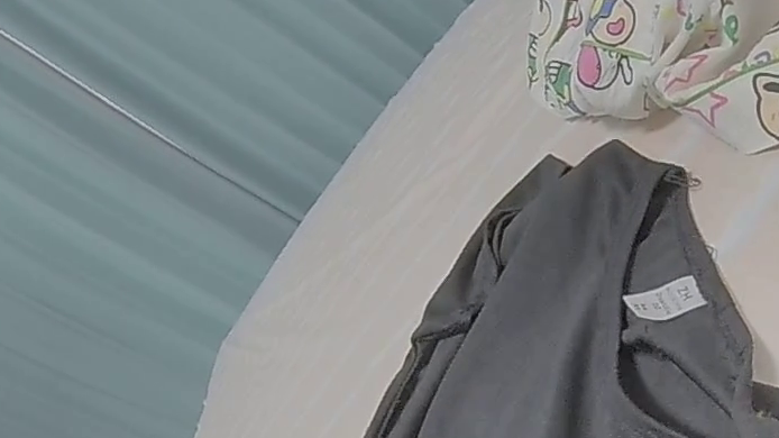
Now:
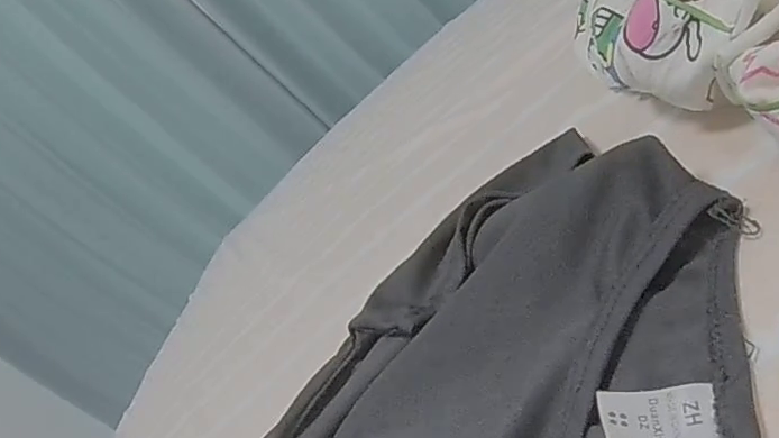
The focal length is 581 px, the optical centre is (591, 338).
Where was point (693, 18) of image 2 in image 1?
[623, 56]
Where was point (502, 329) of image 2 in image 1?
[542, 296]
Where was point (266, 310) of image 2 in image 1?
[306, 374]
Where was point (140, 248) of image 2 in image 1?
[139, 372]
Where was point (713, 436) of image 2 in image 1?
[700, 301]
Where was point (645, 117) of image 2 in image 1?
[602, 131]
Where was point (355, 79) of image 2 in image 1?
[312, 170]
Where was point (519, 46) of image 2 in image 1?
[474, 104]
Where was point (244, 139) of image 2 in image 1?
[217, 251]
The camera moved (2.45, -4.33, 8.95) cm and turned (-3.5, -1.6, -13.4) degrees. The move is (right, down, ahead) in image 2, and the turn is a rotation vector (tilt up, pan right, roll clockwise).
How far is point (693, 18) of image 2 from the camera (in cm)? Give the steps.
In image 1: (623, 56)
Lens distortion: too large to triangulate
Depth ≈ 20.0 cm
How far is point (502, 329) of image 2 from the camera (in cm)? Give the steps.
In image 1: (542, 296)
Lens distortion: small
With the camera's turn undone = (542, 296) rotated by (3.5, 1.6, 13.4) degrees = (573, 252)
Shift in y = 252 − 329 = -77 px
Pixels from centre = 252 − 338 = -86 px
Depth = (focal length × move down − pixels from centre × move ahead) ÷ shift = (581 × (-4.33) − (-86) × 8.95) ÷ (-77) = (-2515.73 − (-769.7)) ÷ (-77) = -1746.03 ÷ (-77) = 22.7 cm
